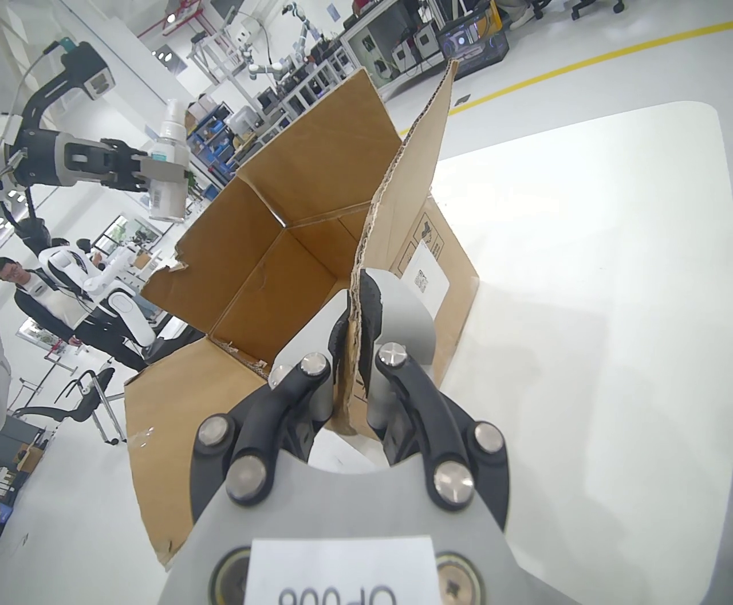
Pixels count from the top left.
<question>From this vantage point, how far off is the point at <65, 514> (meters)? Leave out the unit.</question>
<answer>2.182</answer>
<question>Does the camera see the point at <202, 315> at a greater distance than the point at <551, 505>? Write 1 for yes and 0 for no.</question>
<answer>1</answer>
<question>From the camera, how far is the point at <247, 192> (meters)? Leave out the unit.</question>
<answer>0.358</answer>
<question>Guess how far the point at <173, 48> is from the lens. I need it in meters. Leave out the unit.</question>
<answer>4.921</answer>
<question>How much distance separates the camera from the point at <402, 16> (meters)? Leave out the unit.</question>
<answer>2.981</answer>
<question>Compute the norm of the vector from the point at <402, 16> to the point at <219, 482>. I need it in meters. Leave out the unit.</question>
<answer>4.523</answer>
<question>Report the depth value at the point at <219, 482>. I need it in meters. Leave out the unit.</question>
<answer>0.061</answer>
